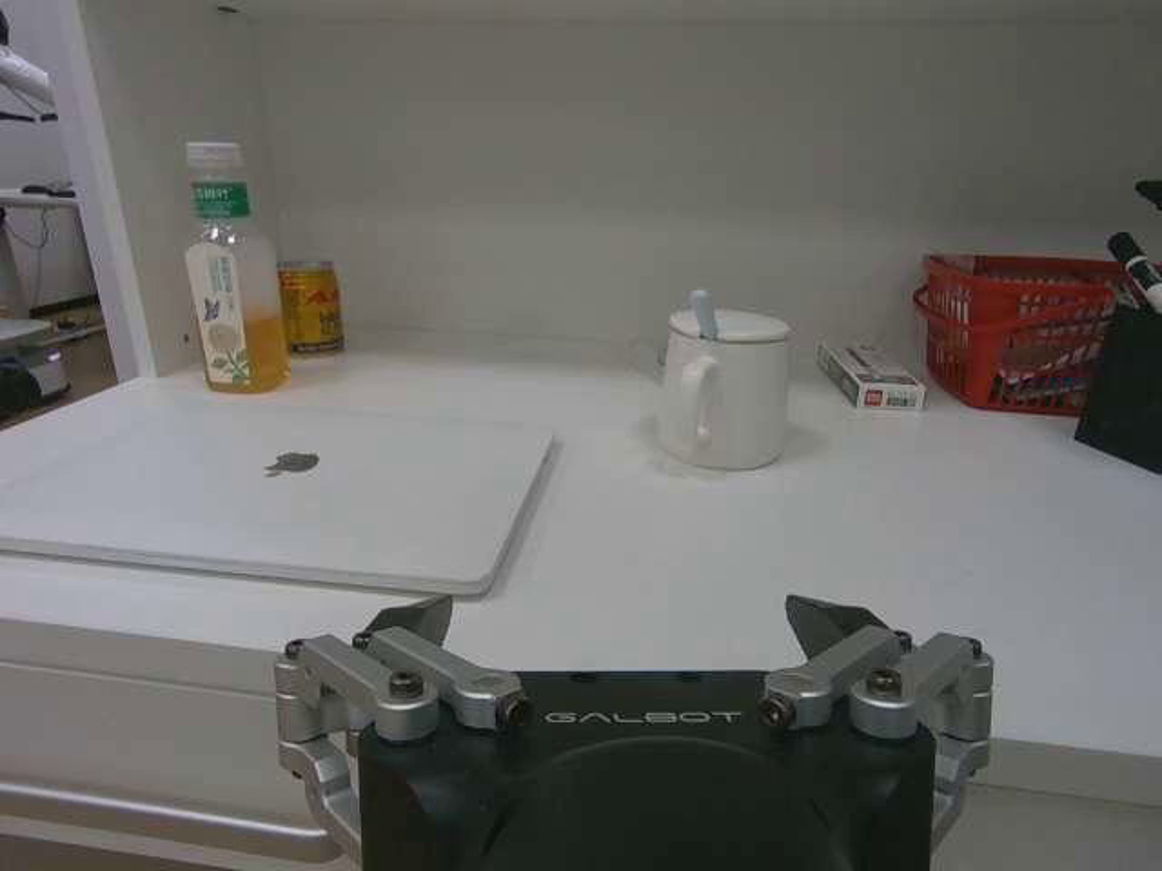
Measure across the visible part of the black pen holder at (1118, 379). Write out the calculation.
Physical size ≈ 11.1 cm
Endpoints: (1118, 307), (1118, 456)
Apparent size = 456 - 307 = 149 px
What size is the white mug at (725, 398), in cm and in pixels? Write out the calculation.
Physical size ≈ 10.9 cm
Endpoints: (718, 466), (735, 311)
Apparent size = √((735 - 718)² + (466 - 311)²) = 156 px
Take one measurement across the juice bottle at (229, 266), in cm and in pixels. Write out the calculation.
Physical size ≈ 6.7 cm
Endpoints: (189, 271), (275, 261)
Apparent size = √((275 - 189)² + (271 - 261)²) = 87 px
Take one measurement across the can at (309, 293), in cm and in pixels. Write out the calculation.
Physical size ≈ 9.0 cm
Endpoints: (306, 261), (315, 353)
Apparent size = √((315 - 306)² + (353 - 261)²) = 92 px
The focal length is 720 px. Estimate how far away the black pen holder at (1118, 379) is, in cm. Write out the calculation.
Depth = focal length × physical size / apparent size = 720 × 11.1 / 149 = 53.6 cm
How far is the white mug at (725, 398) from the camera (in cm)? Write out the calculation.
Depth = focal length × physical size / apparent size = 720 × 10.9 / 156 = 50.3 cm
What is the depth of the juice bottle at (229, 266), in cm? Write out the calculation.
Depth = focal length × physical size / apparent size = 720 × 6.7 / 87 = 55.4 cm
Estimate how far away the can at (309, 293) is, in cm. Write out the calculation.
Depth = focal length × physical size / apparent size = 720 × 9.0 / 92 = 70.4 cm
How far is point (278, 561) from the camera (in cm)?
35.1
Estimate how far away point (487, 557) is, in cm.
35.9
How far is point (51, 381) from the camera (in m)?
2.649
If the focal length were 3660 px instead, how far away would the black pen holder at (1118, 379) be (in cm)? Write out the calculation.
Depth = focal length × physical size / apparent size = 3660 × 11.1 / 149 = 272.7 cm
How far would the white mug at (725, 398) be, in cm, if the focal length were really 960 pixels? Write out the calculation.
Depth = focal length × physical size / apparent size = 960 × 10.9 / 156 = 67.1 cm
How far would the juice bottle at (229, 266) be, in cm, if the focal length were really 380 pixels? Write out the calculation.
Depth = focal length × physical size / apparent size = 380 × 6.7 / 87 = 29.3 cm
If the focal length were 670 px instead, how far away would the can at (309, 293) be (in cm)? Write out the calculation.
Depth = focal length × physical size / apparent size = 670 × 9.0 / 92 = 65.5 cm
